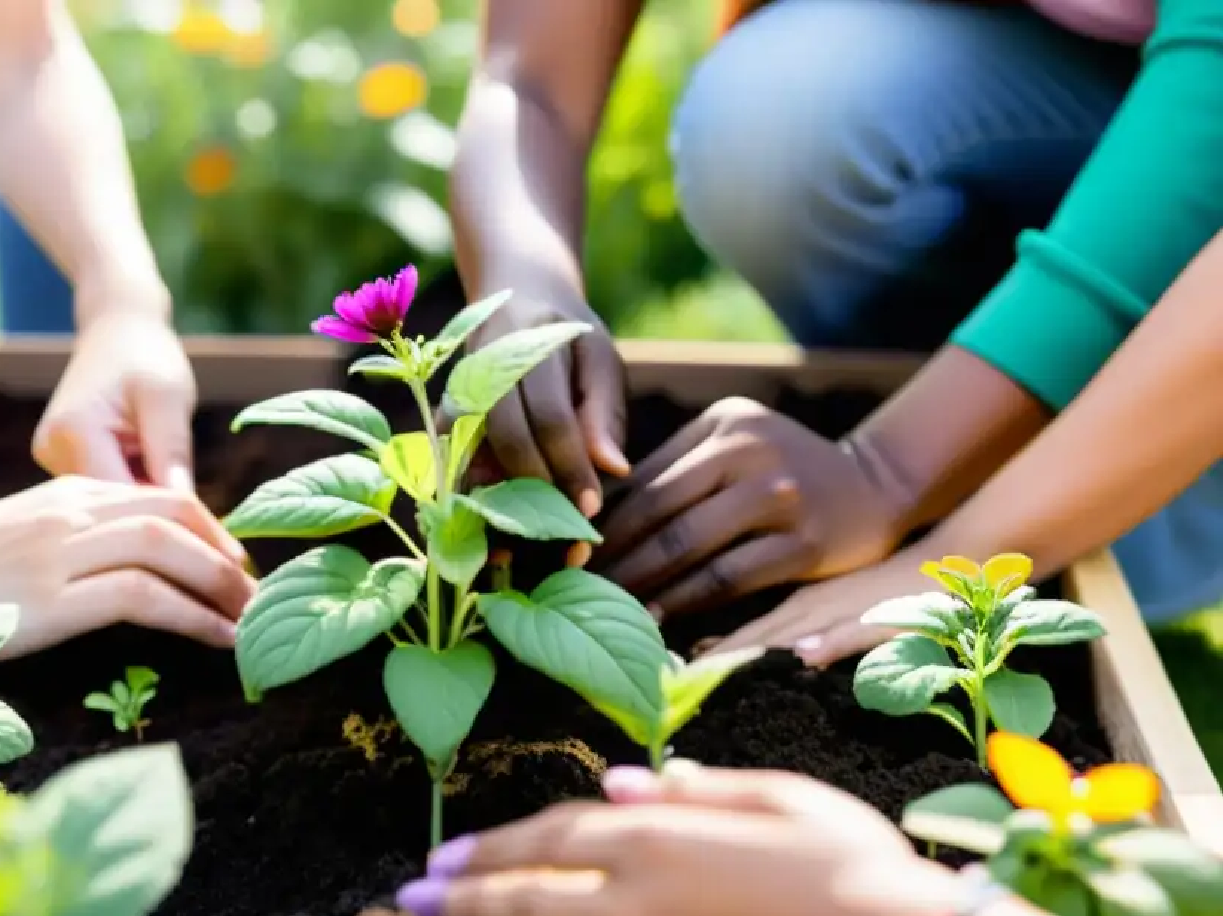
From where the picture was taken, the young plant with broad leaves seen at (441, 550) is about 86.3 centimeters away.
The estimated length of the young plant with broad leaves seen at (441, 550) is 17.1 centimeters.
